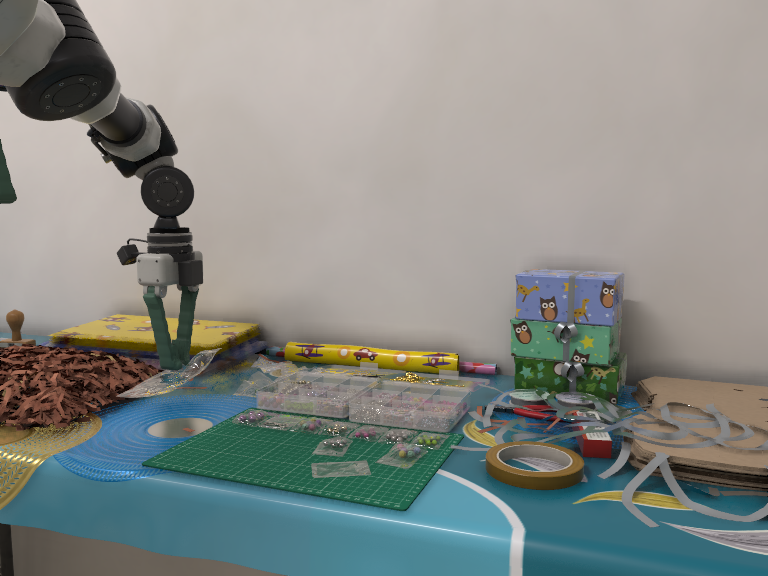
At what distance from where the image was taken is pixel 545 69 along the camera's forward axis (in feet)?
3.423

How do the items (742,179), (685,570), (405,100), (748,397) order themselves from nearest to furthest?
(685,570) < (748,397) < (742,179) < (405,100)

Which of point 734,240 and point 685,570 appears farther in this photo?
point 734,240

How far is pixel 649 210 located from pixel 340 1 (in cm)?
61.0

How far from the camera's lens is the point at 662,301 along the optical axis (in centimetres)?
102.4

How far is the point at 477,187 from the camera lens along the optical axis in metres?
1.100

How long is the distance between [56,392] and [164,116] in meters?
0.623

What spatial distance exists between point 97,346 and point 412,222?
592 millimetres

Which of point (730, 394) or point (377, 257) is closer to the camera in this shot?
point (730, 394)

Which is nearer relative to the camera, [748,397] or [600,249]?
[748,397]

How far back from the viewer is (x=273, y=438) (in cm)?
80.3

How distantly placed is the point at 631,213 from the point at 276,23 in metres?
0.682

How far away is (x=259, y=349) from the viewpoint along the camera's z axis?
1225mm

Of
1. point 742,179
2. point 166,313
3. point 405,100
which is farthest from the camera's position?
point 166,313

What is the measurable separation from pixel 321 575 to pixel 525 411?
0.367 meters

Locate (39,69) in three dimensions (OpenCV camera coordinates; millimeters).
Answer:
(-319, -203, 629)

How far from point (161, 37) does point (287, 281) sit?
51.7 cm

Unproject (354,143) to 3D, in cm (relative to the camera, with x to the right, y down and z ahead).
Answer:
(-5.1, -24.8, 116.3)

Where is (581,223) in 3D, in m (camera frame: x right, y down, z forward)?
(0.306, -0.100, 1.051)

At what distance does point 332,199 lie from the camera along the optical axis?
1.189 metres

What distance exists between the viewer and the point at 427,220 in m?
1.135

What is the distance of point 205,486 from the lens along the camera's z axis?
2.243 feet

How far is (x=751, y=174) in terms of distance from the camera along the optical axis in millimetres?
965
